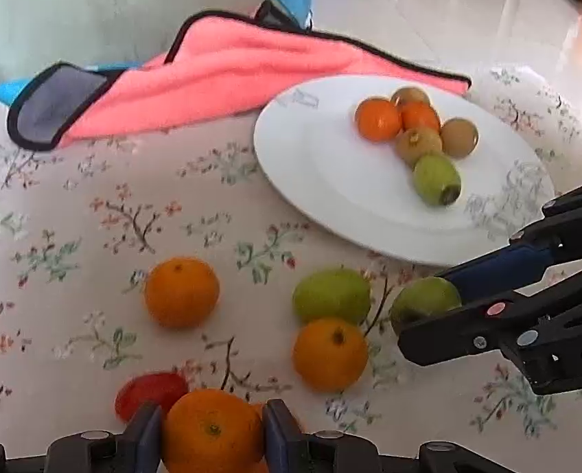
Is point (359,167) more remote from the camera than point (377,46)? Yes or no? No.
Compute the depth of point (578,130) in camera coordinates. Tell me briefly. I'd say 428 mm.
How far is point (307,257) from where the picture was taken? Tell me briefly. It's roughly 266 mm from the lens.
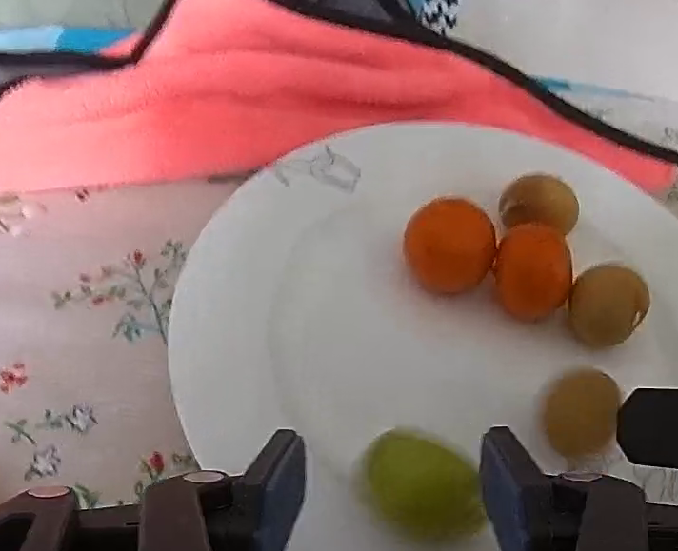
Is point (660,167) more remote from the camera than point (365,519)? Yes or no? Yes.
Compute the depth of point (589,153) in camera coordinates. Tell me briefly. I'd say 290 mm.
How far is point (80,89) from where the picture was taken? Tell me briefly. It's roughly 256 mm from the lens.
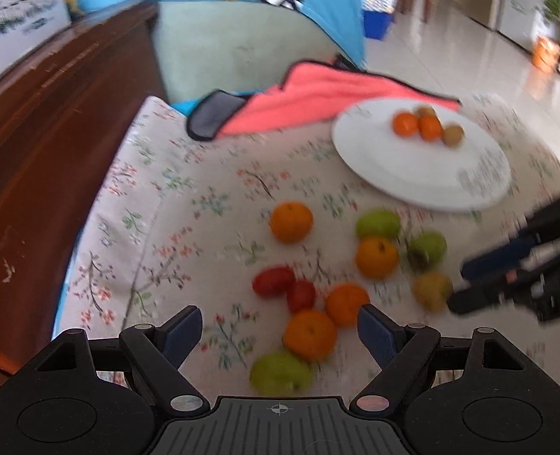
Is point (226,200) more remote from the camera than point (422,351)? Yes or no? Yes.
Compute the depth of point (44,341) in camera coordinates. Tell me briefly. I'd say 185 mm.
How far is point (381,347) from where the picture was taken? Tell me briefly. It's roughly 105 mm from the lens.
